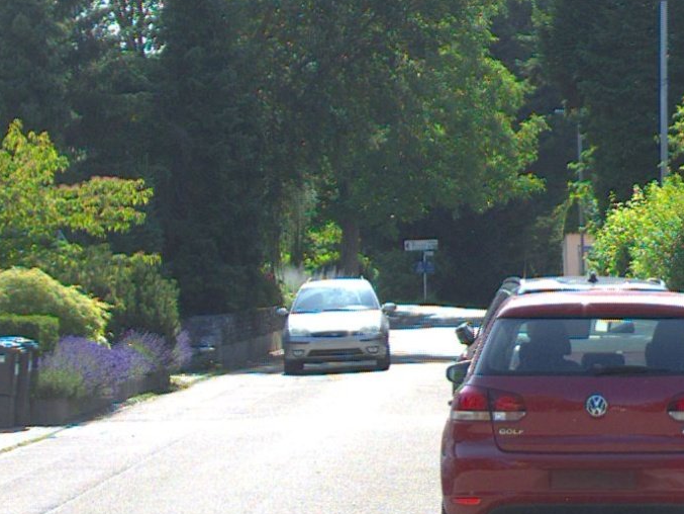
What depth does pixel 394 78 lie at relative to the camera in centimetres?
6984

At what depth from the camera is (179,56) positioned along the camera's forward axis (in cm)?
6434

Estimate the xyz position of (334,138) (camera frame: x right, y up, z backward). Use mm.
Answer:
(-135, 2352, -69533)

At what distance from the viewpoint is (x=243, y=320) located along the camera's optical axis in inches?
2339

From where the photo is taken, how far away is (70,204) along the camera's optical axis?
4974 cm

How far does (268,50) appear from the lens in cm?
6491

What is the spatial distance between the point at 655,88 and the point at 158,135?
32.7ft

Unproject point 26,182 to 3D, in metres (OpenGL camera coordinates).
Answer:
(-4.55, 1.06, -50.40)

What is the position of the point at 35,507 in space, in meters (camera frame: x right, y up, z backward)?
(-2.17, -1.76, -24.62)

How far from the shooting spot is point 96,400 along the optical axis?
39017 millimetres

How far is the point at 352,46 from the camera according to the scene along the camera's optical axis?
223 feet

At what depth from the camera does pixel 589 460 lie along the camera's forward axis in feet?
58.9

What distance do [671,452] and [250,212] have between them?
46800 mm

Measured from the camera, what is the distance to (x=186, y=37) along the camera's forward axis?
64552 millimetres
